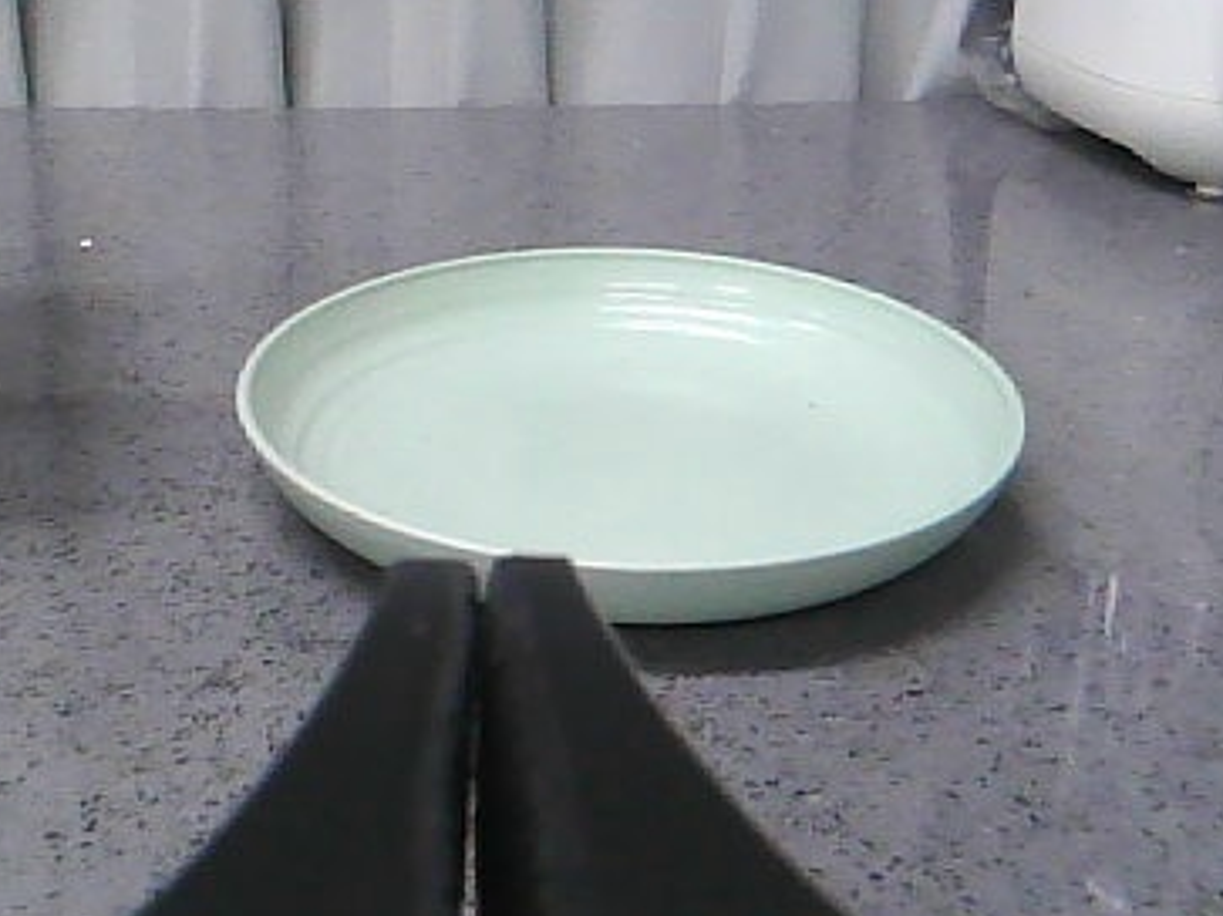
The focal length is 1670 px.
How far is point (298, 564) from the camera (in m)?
0.40
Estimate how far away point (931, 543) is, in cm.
36.8
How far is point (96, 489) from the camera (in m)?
0.44
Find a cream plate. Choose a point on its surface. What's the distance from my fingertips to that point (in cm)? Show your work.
Where the fingertips would meet: pixel (486, 687), depth ≈ 12.0 cm
Cream plate: pixel (742, 436), depth ≈ 45.1 cm
Forward = object depth - fingertip depth = 45.1 - 12.0 = 33.1 cm
Right of the fingertips ≈ 6.9 cm
Down from the fingertips ≈ 1.5 cm
Distance = √(forward² + right² + down²) = √(33.1² + 6.9² + 1.5²) = 33.8 cm
